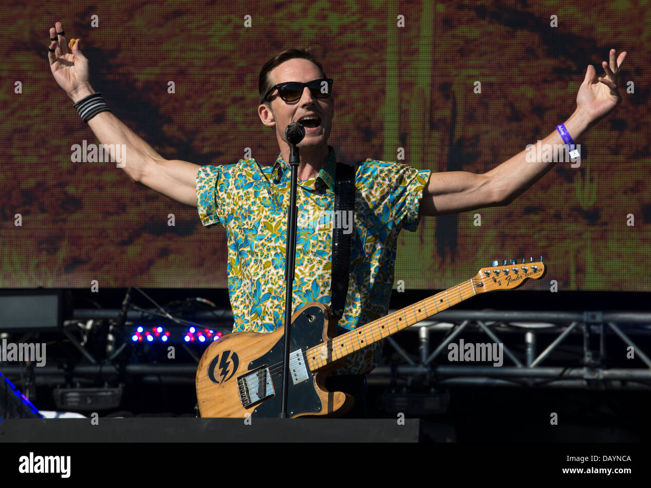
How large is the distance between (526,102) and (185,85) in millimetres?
2400

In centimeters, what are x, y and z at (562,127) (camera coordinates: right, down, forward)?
(89, -44, 279)

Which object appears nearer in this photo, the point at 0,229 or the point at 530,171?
the point at 530,171

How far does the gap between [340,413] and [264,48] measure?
3.37 m

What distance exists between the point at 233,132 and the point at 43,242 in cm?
156

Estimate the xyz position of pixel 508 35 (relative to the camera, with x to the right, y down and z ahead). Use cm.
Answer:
(126, -144, 513)

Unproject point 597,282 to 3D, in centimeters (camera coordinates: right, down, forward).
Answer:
(184, 26, 505)

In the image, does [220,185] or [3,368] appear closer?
[220,185]

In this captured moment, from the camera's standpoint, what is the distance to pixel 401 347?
227 inches

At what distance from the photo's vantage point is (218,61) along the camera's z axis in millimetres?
5355

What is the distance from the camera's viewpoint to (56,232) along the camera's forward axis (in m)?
5.31

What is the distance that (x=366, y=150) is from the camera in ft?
17.1

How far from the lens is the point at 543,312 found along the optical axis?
5067 mm

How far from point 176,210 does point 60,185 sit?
86 cm

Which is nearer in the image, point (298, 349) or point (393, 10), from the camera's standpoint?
point (298, 349)

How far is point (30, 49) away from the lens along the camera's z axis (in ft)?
17.7

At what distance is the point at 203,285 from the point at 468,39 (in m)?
2.52

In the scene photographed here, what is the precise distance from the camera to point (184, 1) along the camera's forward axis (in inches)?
211

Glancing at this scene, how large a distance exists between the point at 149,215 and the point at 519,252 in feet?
8.52

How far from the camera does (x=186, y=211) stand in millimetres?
5316

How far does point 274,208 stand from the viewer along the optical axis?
2974 millimetres
